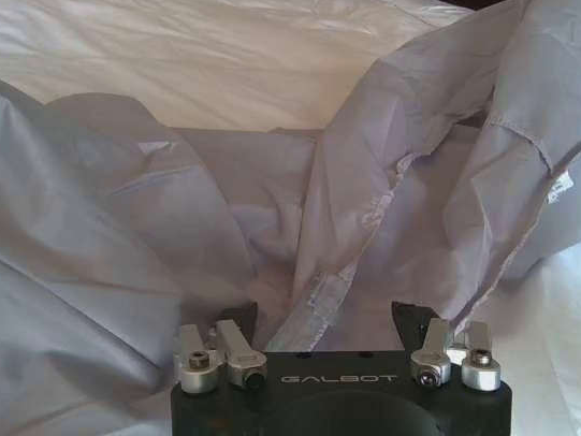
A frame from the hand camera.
Need depth of the spot at column 529, row 56 from the camera.

30.3cm

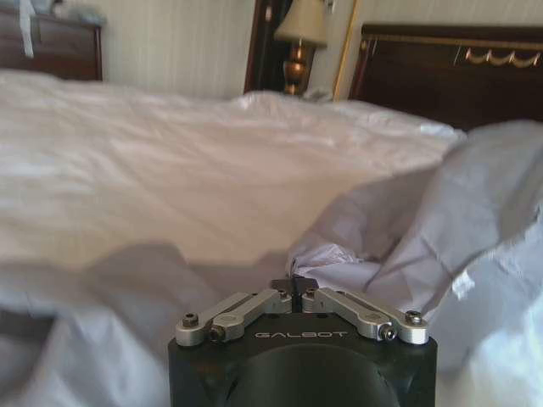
Need depth of the spot at column 304, row 18 from the camera.

250.1cm

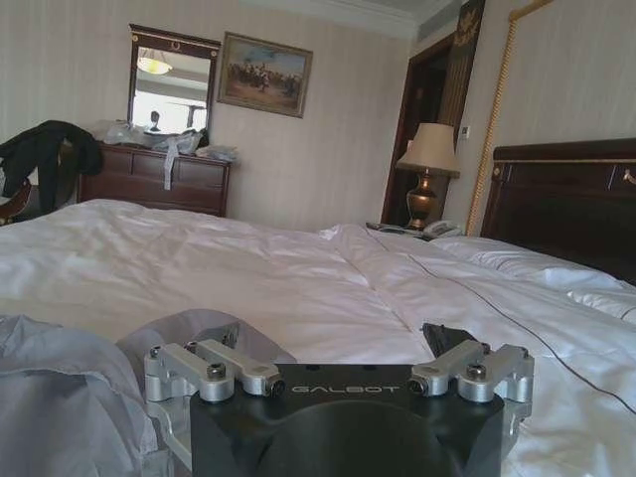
Need depth of the spot at column 572, row 18 from the camera.

189.5cm

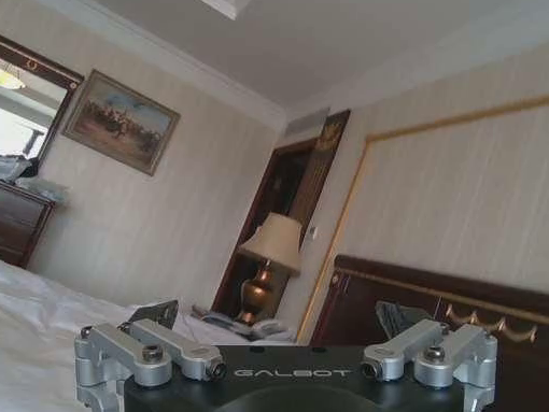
Need depth of the spot at column 189, row 222 from the camera.

385.8cm

